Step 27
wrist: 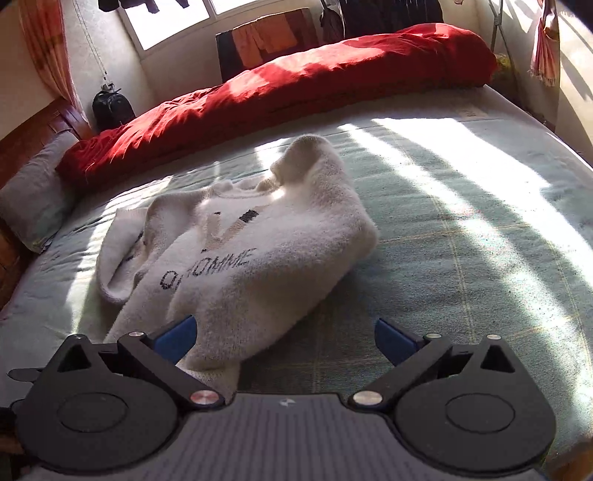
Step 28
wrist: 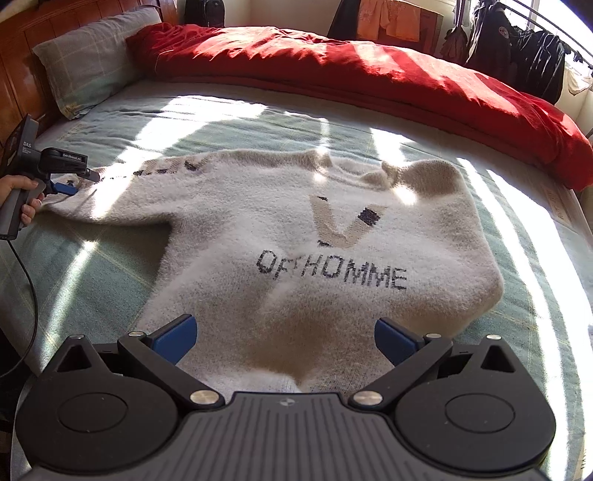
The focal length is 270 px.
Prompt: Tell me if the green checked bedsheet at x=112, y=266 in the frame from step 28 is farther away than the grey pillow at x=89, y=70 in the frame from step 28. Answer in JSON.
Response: {"value": false}

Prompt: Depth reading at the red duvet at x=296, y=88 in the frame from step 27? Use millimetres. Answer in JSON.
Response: {"value_mm": 667}

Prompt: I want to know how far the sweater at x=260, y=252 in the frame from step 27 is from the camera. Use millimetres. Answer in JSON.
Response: {"value_mm": 277}

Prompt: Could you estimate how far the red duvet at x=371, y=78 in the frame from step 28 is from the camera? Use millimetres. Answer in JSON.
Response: {"value_mm": 590}

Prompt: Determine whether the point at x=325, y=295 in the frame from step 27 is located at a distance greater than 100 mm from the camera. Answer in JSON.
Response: {"value": true}

